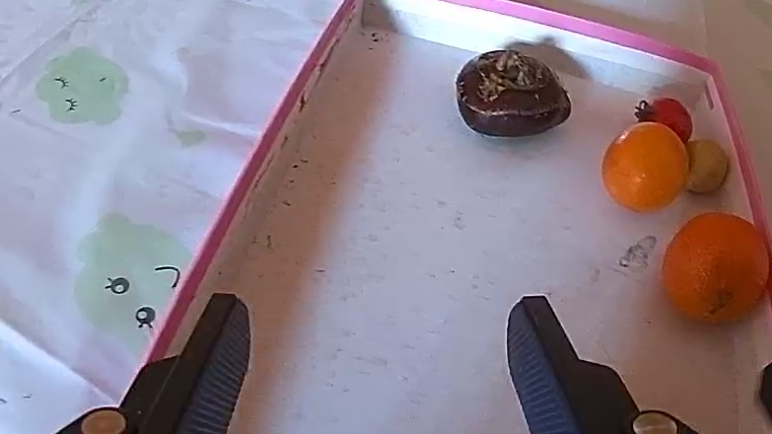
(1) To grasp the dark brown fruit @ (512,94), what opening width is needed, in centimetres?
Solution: around 4.5 cm
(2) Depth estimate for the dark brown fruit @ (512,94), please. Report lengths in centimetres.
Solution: around 24.1 cm
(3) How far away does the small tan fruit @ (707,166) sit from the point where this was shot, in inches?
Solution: around 9.0 in
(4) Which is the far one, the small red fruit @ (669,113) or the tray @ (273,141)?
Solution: the small red fruit
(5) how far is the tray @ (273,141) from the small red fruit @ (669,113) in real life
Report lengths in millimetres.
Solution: around 170 mm
